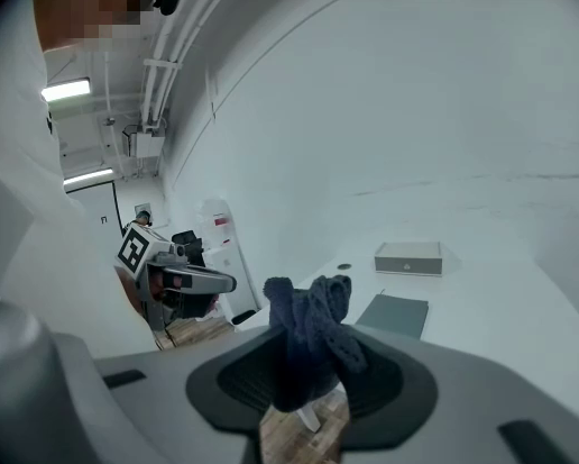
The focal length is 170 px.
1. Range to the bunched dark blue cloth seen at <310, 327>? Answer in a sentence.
From the lens, the bunched dark blue cloth seen at <310, 327> is about 9.0 centimetres away.
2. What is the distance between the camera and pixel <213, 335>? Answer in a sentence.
Pixel <213, 335> sits 153.6 centimetres from the camera.
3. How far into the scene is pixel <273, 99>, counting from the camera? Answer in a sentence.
From where the picture was taken, pixel <273, 99> is about 93.5 centimetres away.
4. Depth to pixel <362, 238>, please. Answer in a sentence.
Pixel <362, 238> appears at a camera distance of 75.4 centimetres.
